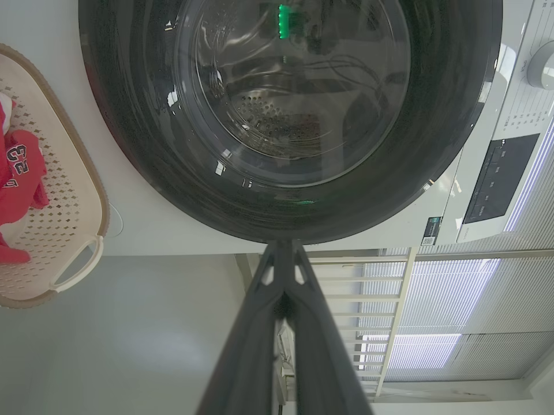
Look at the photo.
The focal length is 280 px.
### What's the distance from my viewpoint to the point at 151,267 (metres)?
0.856

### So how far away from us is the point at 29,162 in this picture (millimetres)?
375

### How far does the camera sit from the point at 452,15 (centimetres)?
29.9

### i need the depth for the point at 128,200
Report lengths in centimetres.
50.7

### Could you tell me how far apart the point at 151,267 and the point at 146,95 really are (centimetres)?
62.3

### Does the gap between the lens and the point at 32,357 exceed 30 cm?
Yes.

